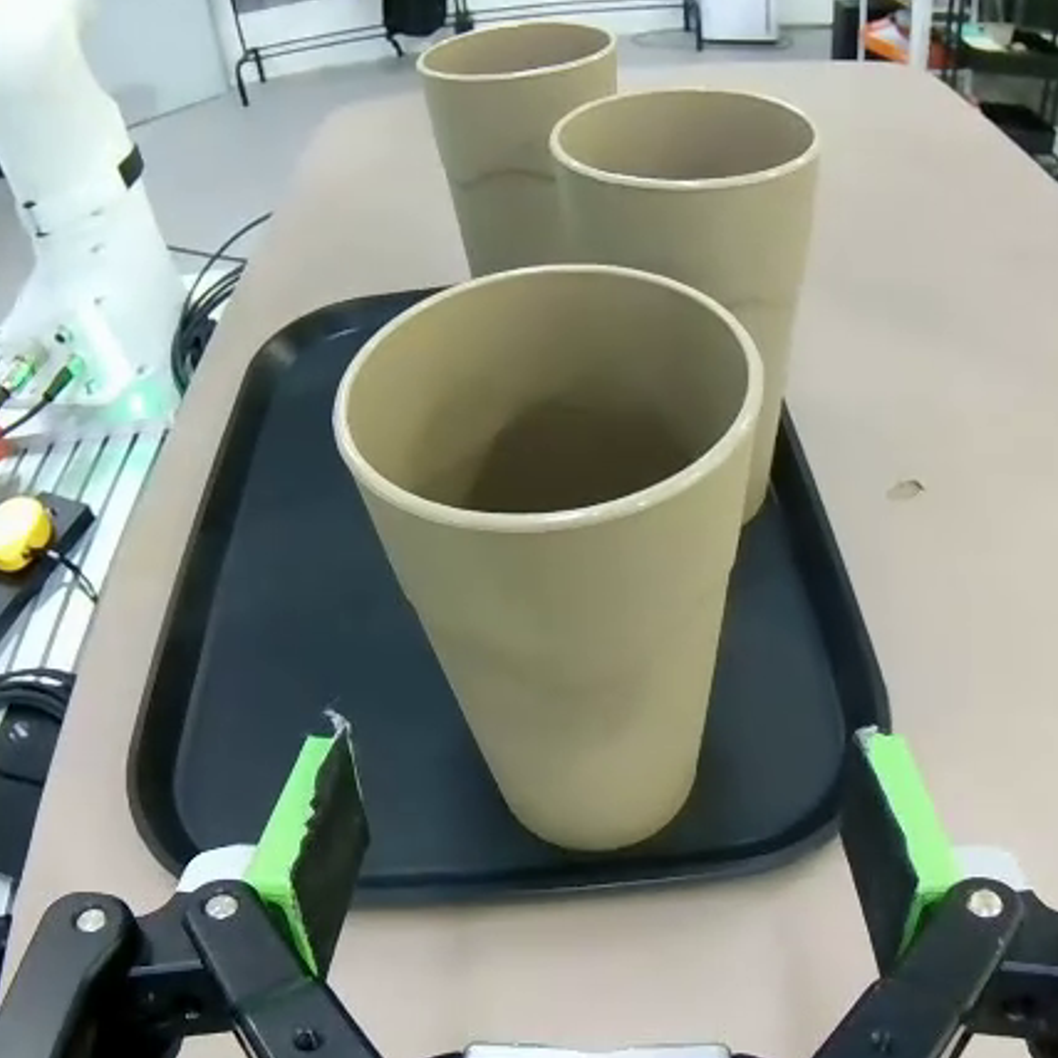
the cup at x=546, y=424 width estimate (cm) = 7
farther from viewpoint the black tray at x=288, y=625 vs the cup at x=546, y=424 = black tray
estimated 3D distance, the cup at x=546, y=424 to the black tray at x=288, y=625 (cm) = 16
